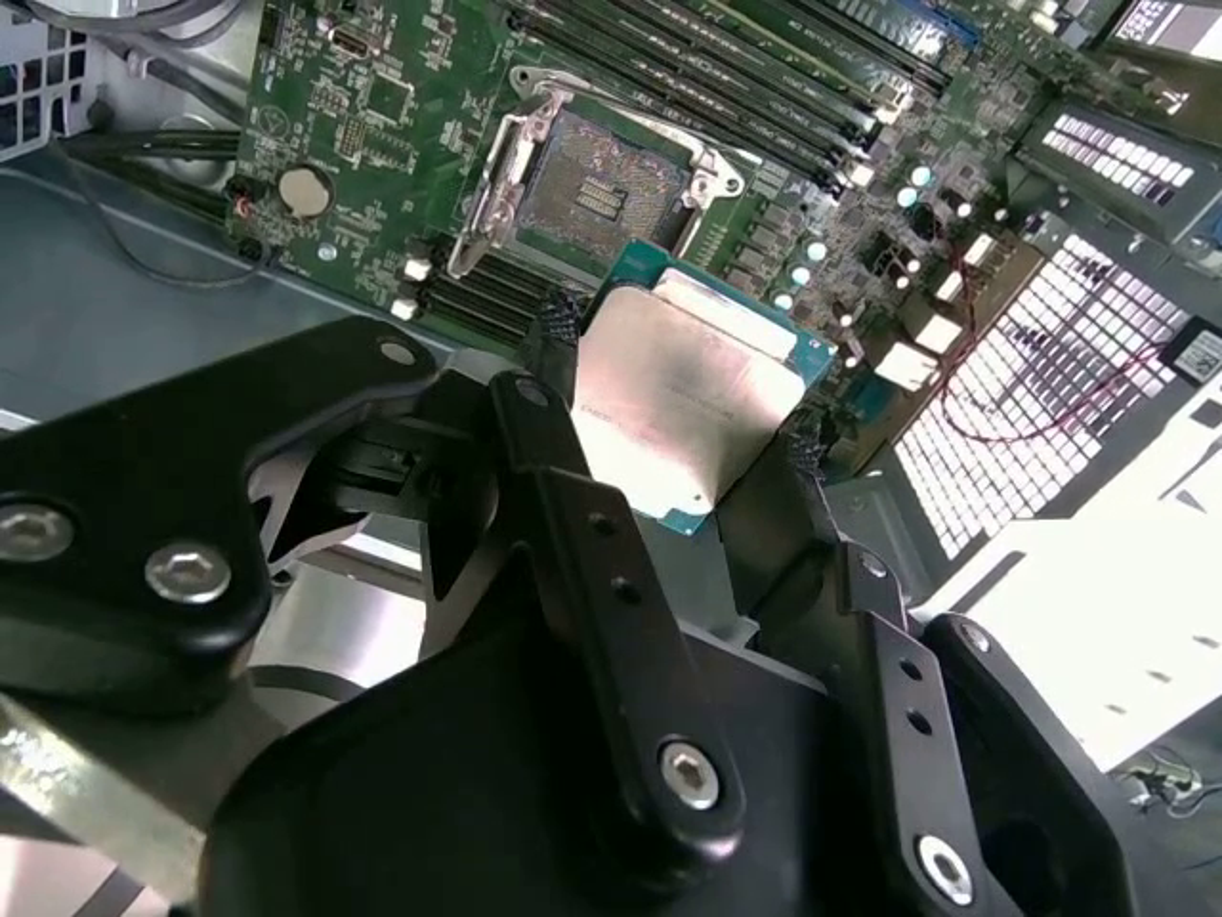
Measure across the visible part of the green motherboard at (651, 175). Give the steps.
Actual size ≈ 31.6 cm
Endpoints: (237, 175), (1003, 175)
Size in the image = 1003 - 237 = 766 px
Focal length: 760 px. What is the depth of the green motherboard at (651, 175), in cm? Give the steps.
Depth = focal length · actual size / size in the image = 760 · 31.6 / 766 = 31.4 cm
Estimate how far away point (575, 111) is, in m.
0.296
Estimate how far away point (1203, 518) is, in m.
0.414
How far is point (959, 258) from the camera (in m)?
0.315
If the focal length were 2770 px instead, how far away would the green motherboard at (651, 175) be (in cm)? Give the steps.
Depth = focal length · actual size / size in the image = 2770 · 31.6 / 766 = 114.3 cm
